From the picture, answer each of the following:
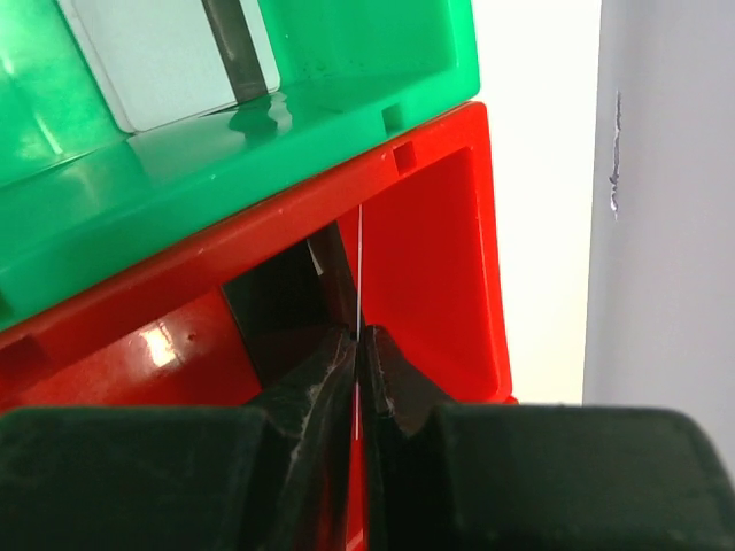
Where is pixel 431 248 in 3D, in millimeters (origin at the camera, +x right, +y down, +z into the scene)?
(22, -8, 162)

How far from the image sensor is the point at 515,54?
0.255 metres

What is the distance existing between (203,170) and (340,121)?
1.24 inches

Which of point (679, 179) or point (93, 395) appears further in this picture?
point (679, 179)

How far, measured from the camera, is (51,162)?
12.3cm

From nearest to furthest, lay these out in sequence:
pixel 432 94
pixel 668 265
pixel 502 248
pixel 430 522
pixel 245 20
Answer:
1. pixel 430 522
2. pixel 432 94
3. pixel 245 20
4. pixel 502 248
5. pixel 668 265

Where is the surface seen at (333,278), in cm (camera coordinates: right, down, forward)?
(-1.6, 0.3, 19.7)

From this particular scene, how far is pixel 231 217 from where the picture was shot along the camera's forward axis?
88 millimetres

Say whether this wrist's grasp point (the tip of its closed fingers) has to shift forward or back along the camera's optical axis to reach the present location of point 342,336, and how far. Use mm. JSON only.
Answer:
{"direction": "back", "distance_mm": 30}

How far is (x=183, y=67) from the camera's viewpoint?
134 millimetres

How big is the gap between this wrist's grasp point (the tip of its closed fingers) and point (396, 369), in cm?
5.3

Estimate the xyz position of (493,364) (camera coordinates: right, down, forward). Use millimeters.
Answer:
(47, 35, 171)

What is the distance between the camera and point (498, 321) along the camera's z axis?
165 millimetres

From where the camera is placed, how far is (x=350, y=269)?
20.5 cm

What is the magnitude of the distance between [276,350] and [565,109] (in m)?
0.251

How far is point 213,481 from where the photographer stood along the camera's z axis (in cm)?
3.0

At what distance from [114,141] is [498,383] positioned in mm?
156

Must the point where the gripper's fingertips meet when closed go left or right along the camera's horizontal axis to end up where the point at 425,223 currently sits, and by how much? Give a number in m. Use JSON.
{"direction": "right", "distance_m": 0.022}

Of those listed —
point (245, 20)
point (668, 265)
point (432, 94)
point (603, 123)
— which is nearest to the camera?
point (432, 94)

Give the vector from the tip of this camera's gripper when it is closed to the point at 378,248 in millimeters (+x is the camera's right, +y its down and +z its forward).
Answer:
(6, -28, 39)

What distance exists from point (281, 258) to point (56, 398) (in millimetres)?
89

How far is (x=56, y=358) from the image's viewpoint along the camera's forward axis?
0.073 meters

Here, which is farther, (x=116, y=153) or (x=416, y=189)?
(x=416, y=189)

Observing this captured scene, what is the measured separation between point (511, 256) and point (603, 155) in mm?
129

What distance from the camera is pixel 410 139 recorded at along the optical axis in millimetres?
110

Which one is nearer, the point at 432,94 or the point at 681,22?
the point at 432,94
